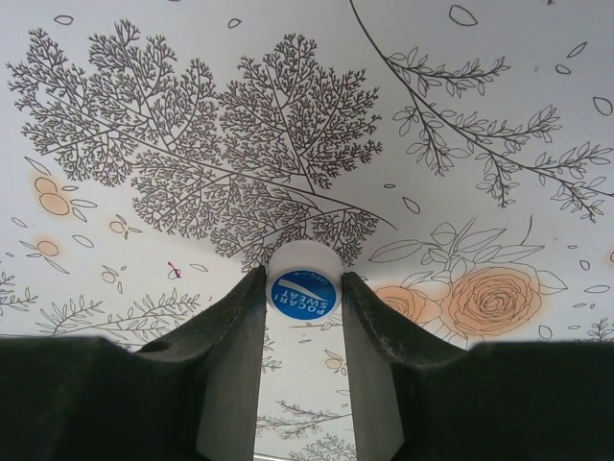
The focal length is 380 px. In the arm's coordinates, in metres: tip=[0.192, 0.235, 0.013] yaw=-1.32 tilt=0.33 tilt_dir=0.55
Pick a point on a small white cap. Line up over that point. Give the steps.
Small white cap: pixel (305, 269)
Spot straight below the gripper: (304, 277)
Gap right in the picture ≈ 0.001 m
Gap up in the picture ≈ 0.012 m
Picture right, in the arm's axes = (cos(yaw), sin(yaw)) = (cos(-1.32), sin(-1.32)) = (0.248, -0.969)
Picture up, in the arm's axes = (-sin(yaw), cos(yaw)) = (0.969, 0.248)
Move = gap right × picture right + gap up × picture up = 0.001 × (0.248, -0.969) + 0.012 × (0.969, 0.248) = (0.012, 0.002) m
Target = tip + move = (0.192, 0.235) + (0.012, 0.002) = (0.204, 0.237) m
Length of the move = √(0.012² + 0.002²) = 0.012 m
Lined up before the move (within 0.02 m)? 0.012 < 0.02, so yes
